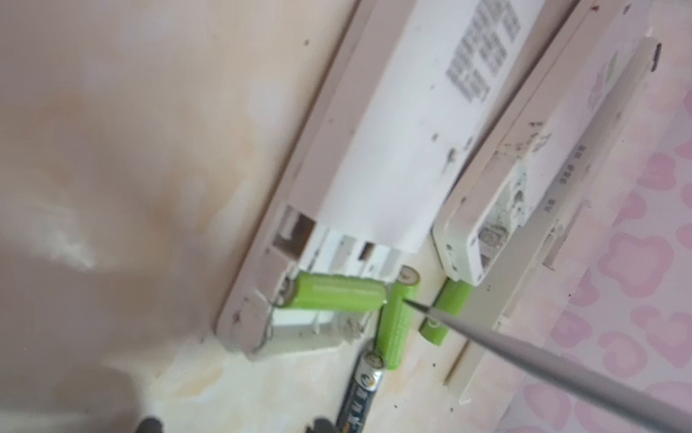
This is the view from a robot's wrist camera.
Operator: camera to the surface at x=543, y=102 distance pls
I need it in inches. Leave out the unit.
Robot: 7.3
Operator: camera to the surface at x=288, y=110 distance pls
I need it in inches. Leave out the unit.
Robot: 3.6
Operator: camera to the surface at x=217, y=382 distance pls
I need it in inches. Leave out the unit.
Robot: 4.4
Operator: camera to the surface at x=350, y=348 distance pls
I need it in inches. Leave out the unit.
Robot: 6.7
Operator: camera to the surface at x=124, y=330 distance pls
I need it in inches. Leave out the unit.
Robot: 3.1
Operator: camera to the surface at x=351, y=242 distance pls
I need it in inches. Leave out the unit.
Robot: 4.3
